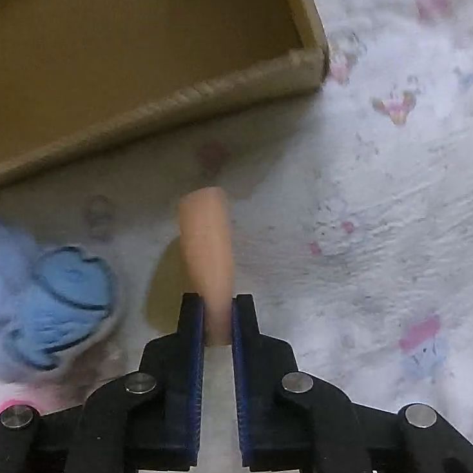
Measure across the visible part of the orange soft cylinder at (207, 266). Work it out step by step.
Actual size ≈ 1.5 cm
Opposite edges: (185, 268), (234, 264)
Apparent size = √((234 - 185)² + (268 - 264)²) = 49 px
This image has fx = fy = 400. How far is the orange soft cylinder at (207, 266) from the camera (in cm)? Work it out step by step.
Depth = focal length · actual size / apparent size = 400 · 1.5 / 49 = 12.2 cm
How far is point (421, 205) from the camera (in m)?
0.145
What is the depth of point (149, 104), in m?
0.214
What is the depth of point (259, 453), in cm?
6.1
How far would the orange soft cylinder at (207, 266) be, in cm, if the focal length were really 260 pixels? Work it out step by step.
Depth = focal length · actual size / apparent size = 260 · 1.5 / 49 = 8.0 cm
